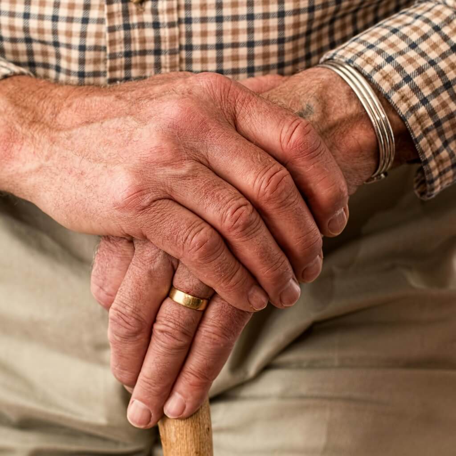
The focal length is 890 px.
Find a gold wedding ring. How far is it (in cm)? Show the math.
Pixel: (188, 299)
Edge pixels: (169, 292), (205, 306)
Apparent span = sqrt((205 - 169)**2 + (306 - 292)**2) = 39 px
Physical span ~ 2.1 cm
Distance from the camera = focal length * physical span / apparent span = 890 * 2.1 / 39 = 47.9 cm
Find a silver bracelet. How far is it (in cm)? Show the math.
Pixel: (372, 115)
Edge pixels: (344, 62), (391, 166)
Apparent span = sqrt((391 - 344)**2 + (166 - 62)**2) = 114 px
Physical span ~ 6.5 cm
Distance from the camera = focal length * physical span / apparent span = 890 * 6.5 / 114 = 50.7 cm
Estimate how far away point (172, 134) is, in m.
0.464
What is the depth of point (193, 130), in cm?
46.5
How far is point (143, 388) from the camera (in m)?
0.492
